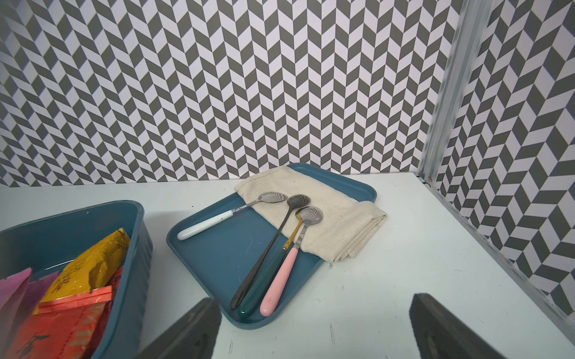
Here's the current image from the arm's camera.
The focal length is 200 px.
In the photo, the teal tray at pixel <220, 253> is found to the left of the gripper.
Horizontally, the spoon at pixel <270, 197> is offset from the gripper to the left.
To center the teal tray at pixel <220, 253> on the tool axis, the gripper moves 0.109 metres left and 0.128 metres down.
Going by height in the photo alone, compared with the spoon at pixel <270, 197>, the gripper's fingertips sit lower.
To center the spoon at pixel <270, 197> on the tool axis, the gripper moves 0.047 metres left and 0.109 metres down.
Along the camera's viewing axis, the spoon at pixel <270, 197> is 0.387 metres out.
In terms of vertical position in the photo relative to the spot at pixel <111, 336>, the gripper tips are further up.
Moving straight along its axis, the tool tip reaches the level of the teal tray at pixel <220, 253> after 0.155 metres.
